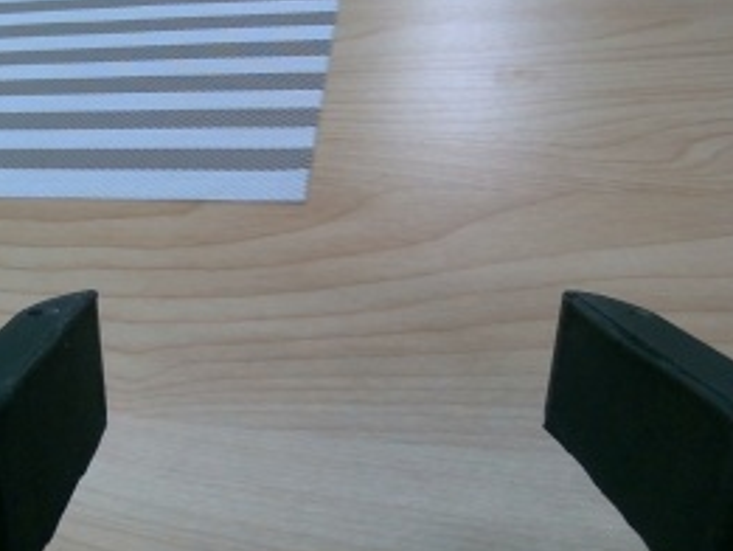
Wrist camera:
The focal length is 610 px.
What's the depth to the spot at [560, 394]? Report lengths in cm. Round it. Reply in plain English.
Estimated at 10 centimeters.
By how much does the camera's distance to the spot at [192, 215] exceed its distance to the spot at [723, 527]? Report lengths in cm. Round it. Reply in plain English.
It's 13 centimeters farther away.
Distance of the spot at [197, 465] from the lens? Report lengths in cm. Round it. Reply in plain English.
The depth is 15 centimeters.
